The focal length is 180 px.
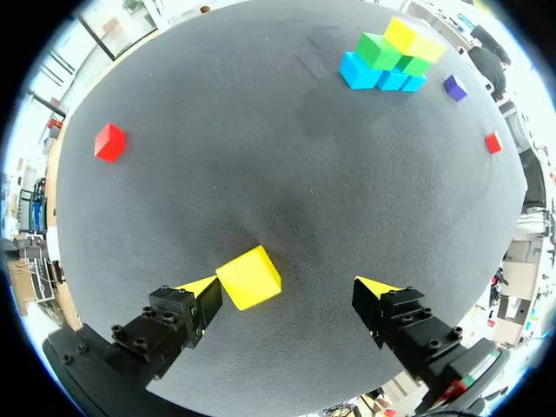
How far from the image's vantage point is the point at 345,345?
0.407ft

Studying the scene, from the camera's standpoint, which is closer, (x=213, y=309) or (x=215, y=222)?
(x=213, y=309)

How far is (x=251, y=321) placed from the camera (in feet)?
0.408

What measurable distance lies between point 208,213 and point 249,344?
0.114 meters

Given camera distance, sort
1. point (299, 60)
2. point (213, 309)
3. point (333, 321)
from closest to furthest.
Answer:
point (213, 309) → point (333, 321) → point (299, 60)

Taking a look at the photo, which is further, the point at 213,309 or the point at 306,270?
the point at 306,270

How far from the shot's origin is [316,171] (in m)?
0.137

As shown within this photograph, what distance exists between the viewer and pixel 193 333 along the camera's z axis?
6.2 centimetres

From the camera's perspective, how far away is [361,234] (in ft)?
0.437

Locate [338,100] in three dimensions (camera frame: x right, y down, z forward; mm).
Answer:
(49, -106, 144)

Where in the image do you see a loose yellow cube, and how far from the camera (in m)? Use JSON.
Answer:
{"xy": [248, 276], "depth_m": 0.097}

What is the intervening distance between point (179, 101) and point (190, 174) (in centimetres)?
9.0

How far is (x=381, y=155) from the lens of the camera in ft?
0.460

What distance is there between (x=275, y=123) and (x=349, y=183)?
78mm

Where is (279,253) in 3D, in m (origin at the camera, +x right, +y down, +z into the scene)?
(-0.005, 0.030, 0.130)

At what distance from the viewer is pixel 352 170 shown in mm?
138

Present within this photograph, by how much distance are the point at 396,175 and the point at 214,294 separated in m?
0.168

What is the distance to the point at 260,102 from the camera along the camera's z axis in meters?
0.141
